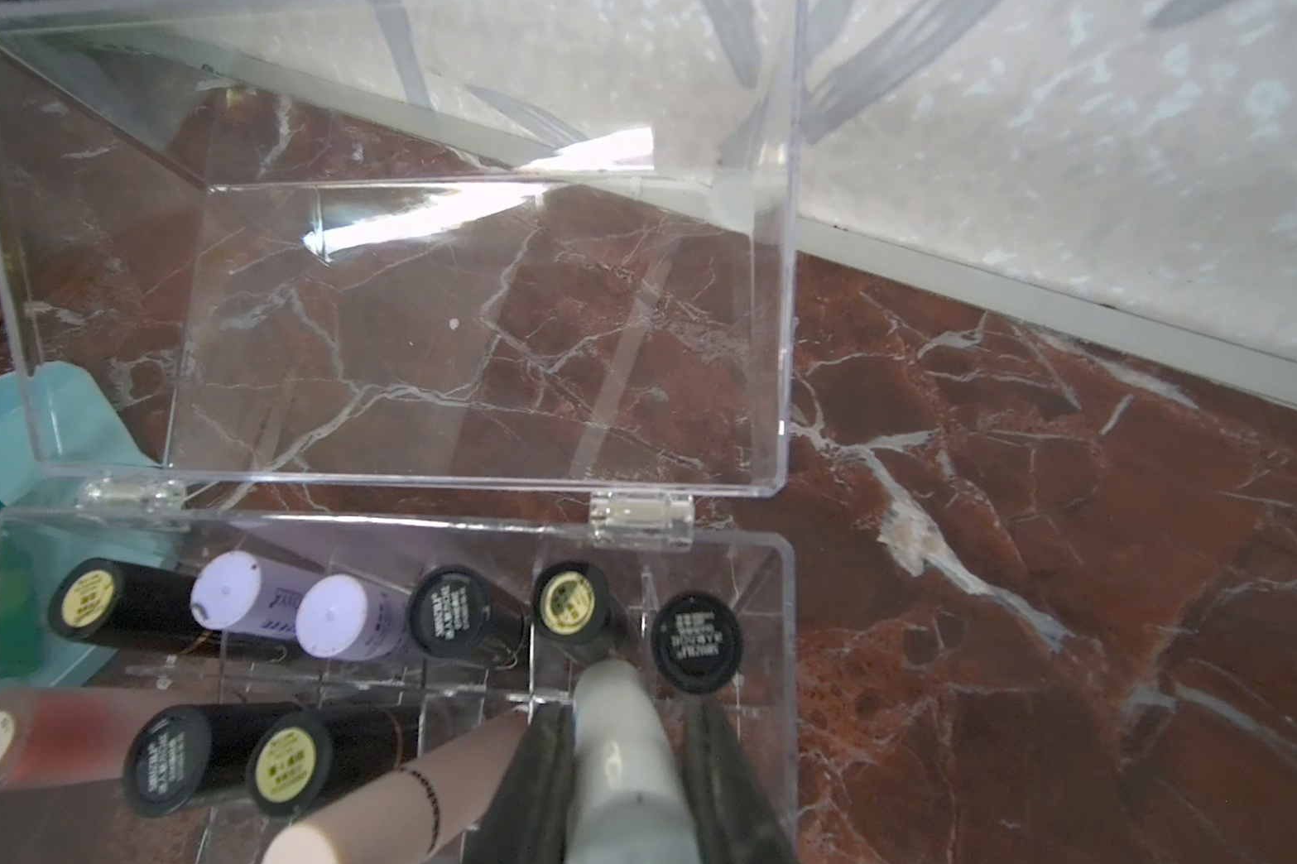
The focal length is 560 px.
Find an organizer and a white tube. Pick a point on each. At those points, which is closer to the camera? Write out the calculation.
Organizer: pixel (391, 228), depth: about 28.8 cm
White tube: pixel (248, 590), depth: about 13.3 cm
Comparison: 13.3 < 28.8
Closer to the camera: white tube
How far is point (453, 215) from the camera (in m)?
0.29
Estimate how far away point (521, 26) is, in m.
0.28
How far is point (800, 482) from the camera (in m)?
0.21
